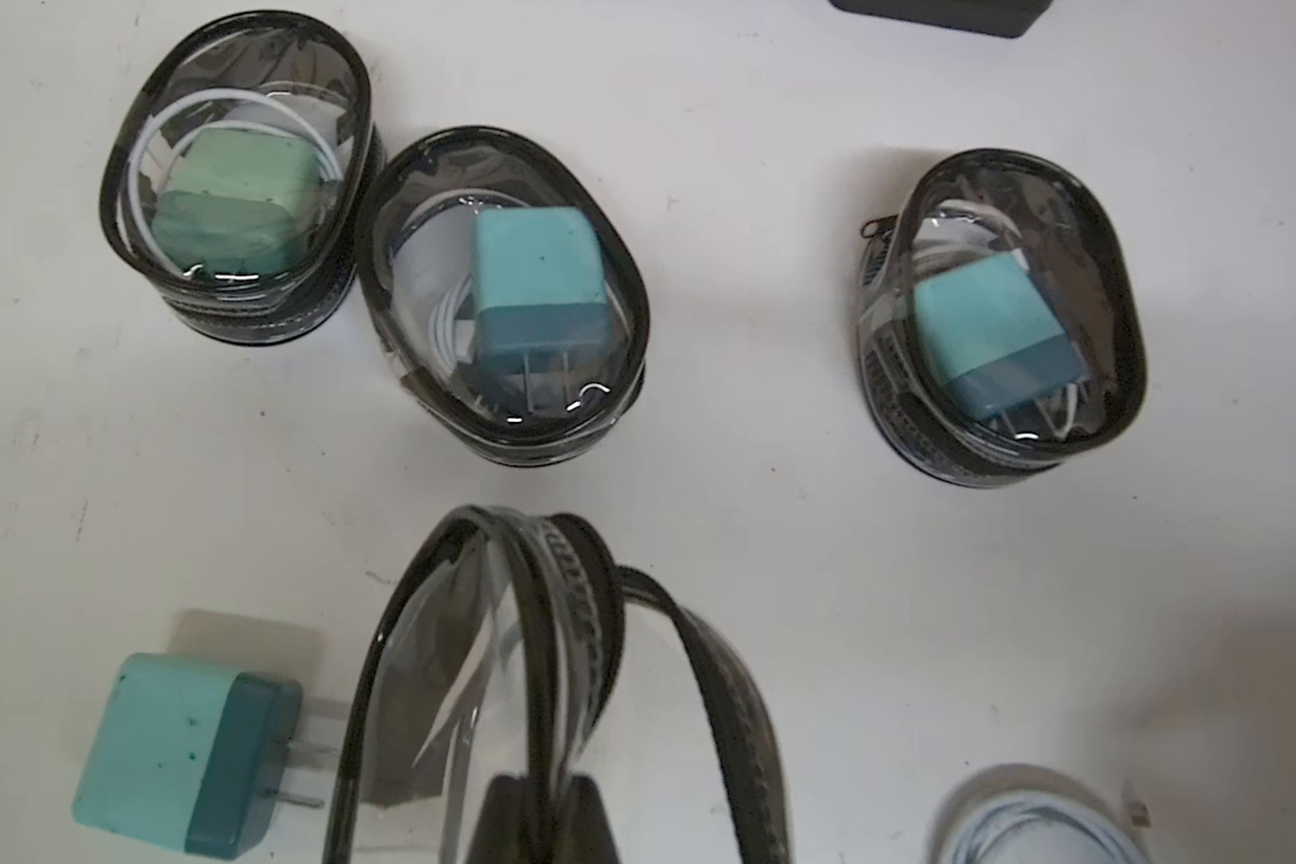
(1) What would you say the width of the loose teal plug adapter is in inches?
Solution: 1.9
